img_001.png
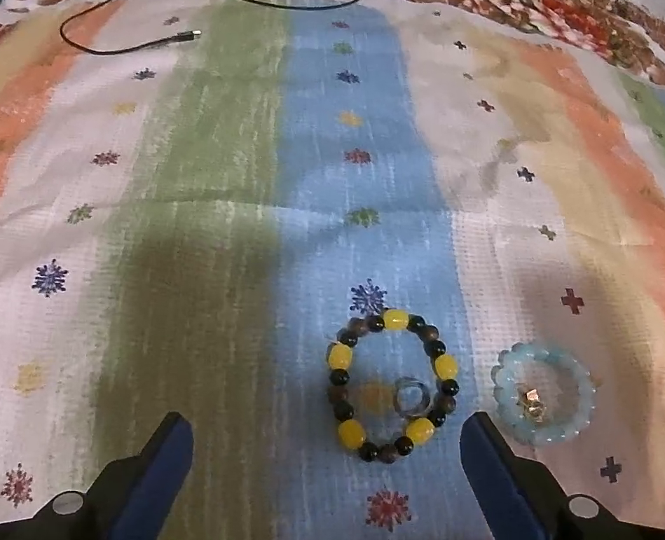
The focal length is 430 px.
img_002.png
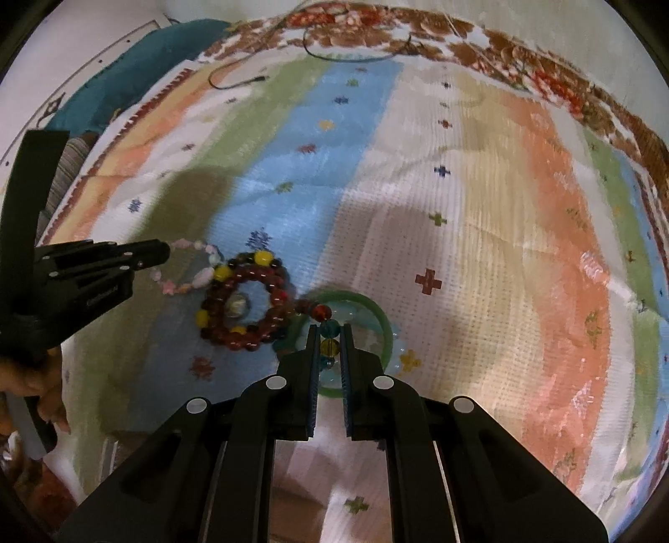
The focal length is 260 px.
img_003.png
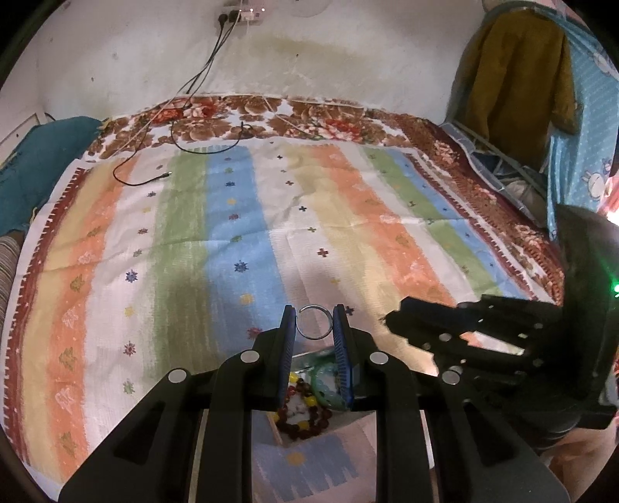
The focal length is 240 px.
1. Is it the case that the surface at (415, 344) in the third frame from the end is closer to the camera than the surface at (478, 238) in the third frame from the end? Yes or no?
yes
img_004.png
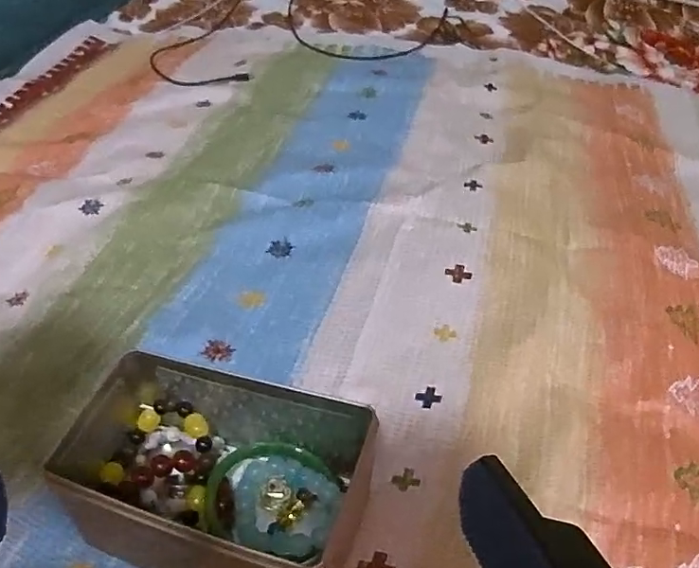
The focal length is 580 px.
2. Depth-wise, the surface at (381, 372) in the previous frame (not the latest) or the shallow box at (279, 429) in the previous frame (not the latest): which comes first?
the surface at (381, 372) in the previous frame (not the latest)
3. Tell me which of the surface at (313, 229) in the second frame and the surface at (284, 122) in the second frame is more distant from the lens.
the surface at (284, 122) in the second frame
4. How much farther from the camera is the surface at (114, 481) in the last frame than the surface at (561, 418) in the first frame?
7.4cm
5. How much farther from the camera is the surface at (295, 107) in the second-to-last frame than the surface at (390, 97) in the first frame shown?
43.3cm
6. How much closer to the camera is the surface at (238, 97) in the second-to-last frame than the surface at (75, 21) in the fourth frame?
13.8cm
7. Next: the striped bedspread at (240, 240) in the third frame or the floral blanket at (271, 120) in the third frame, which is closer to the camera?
the striped bedspread
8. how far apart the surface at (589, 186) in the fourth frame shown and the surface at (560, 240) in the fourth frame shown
10.3cm
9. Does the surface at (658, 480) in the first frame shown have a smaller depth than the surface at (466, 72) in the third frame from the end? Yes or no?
yes
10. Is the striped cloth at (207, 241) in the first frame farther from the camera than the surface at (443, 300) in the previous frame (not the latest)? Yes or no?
no
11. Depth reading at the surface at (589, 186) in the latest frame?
52.4cm
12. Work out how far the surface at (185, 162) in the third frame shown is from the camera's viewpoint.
52.9cm
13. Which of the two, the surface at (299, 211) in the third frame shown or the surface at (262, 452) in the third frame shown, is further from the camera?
the surface at (299, 211) in the third frame shown
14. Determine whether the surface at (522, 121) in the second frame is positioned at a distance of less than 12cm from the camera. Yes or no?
no
